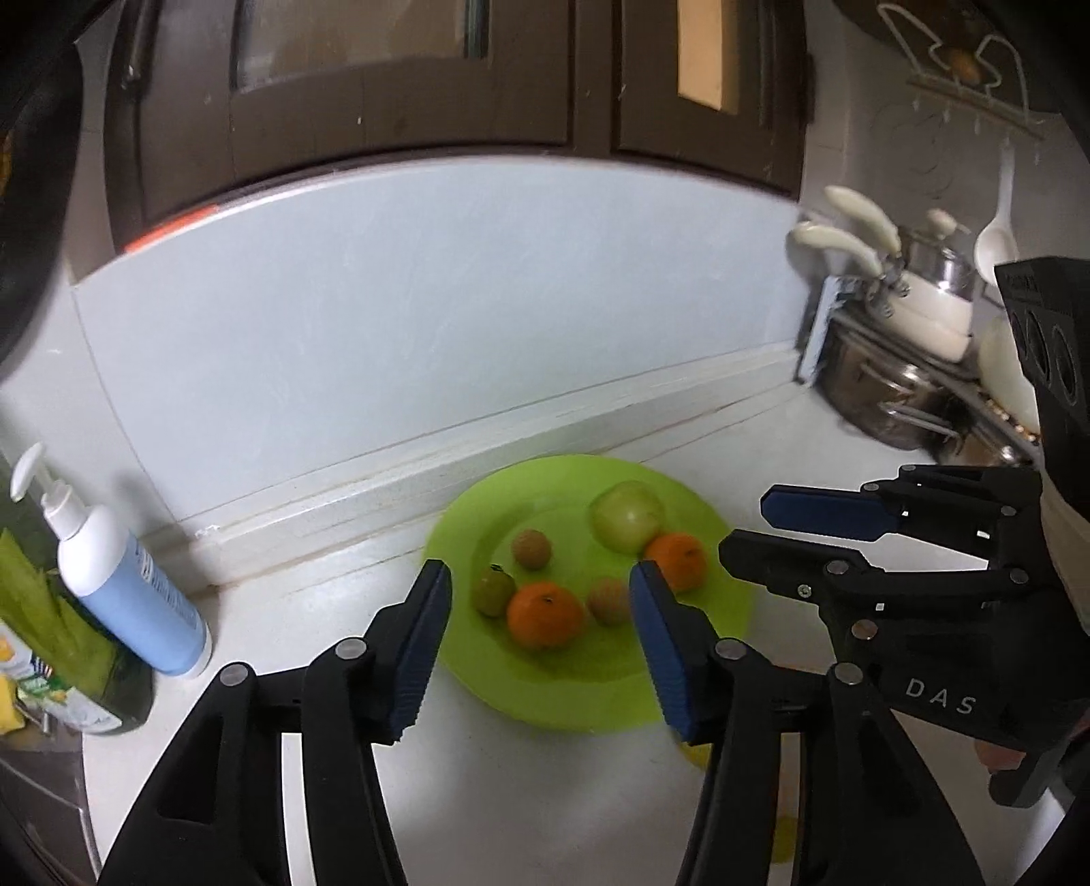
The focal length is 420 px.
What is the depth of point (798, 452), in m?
0.39
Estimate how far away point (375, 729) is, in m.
0.06
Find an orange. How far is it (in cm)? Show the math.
Location: (546, 617)
Endpoints: (507, 620), (584, 609)
Size in pixels = √((584 - 507)² + (620 - 609)²) = 78 px
Physical size ≈ 4.3 cm
Distance = focal length · physical size / size in pixels = 420 · 4.3 / 78 = 23.2 cm
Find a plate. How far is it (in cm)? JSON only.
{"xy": [592, 684], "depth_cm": 20.6}
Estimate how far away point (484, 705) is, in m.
0.21
